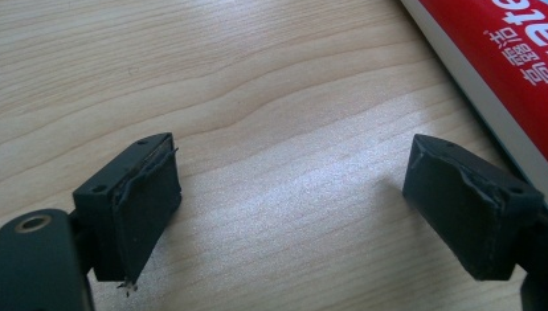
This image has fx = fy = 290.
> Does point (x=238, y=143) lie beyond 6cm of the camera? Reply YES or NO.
YES
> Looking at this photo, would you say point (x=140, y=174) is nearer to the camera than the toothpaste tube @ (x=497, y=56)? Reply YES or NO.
YES
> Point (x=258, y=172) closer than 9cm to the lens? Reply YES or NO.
NO
